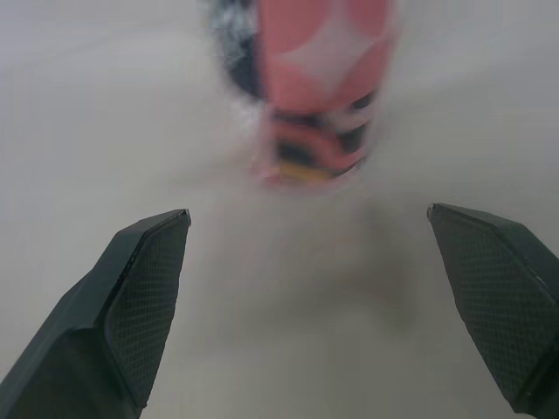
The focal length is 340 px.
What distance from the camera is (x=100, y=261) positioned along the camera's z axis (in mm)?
68

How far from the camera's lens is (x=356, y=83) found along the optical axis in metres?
0.107

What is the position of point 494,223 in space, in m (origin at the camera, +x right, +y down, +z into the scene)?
(0.047, 0.003, 0.075)

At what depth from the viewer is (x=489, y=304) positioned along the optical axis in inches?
2.90

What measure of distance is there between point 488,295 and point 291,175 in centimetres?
8.8

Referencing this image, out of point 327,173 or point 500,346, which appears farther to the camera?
point 327,173

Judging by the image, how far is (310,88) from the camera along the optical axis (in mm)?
106

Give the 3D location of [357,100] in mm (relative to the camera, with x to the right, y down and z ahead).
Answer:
(26, -36, 114)

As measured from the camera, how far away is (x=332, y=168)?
0.140 meters

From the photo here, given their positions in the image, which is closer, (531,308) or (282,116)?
(531,308)

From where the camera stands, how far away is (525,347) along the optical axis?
6.3cm

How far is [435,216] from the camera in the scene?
3.95 inches

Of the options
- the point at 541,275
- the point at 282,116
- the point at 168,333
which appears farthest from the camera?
the point at 282,116

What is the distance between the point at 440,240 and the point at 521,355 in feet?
0.127

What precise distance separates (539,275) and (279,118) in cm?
8.6

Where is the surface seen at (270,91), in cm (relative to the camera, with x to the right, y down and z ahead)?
(-0.3, -3.8, 10.9)

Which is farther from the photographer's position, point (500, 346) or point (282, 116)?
point (282, 116)

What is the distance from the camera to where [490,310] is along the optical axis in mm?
73

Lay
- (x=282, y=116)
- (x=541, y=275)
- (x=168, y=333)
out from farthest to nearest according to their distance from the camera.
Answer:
1. (x=282, y=116)
2. (x=168, y=333)
3. (x=541, y=275)

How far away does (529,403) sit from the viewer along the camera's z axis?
0.063 m

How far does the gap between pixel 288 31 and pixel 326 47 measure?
0.012m

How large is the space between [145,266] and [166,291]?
1.3 centimetres
